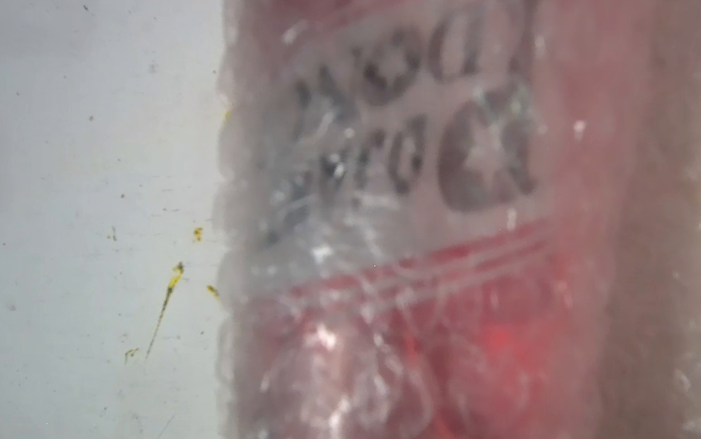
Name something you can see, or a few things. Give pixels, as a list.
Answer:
- wrapped bottle (418, 256)

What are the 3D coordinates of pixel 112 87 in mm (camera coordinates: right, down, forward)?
(-77, -40, 156)

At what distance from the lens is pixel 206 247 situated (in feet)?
0.450

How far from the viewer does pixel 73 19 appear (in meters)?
0.165

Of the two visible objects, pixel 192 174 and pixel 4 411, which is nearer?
pixel 192 174

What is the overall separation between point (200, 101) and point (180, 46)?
0.019m

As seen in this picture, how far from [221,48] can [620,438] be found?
145mm

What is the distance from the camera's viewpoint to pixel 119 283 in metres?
0.152

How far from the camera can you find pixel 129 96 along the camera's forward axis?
0.500 ft

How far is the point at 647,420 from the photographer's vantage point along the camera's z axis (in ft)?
0.270

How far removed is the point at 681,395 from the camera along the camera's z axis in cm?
8.0

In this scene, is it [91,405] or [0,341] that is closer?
[91,405]

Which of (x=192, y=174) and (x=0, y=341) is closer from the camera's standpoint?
(x=192, y=174)

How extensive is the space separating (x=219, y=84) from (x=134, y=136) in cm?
3.6

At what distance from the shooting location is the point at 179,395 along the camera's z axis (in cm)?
14.0

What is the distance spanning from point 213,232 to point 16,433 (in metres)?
0.110

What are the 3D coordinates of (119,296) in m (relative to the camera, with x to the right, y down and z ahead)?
(-0.074, 0.024, 0.152)

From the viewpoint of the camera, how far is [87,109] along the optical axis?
0.161m
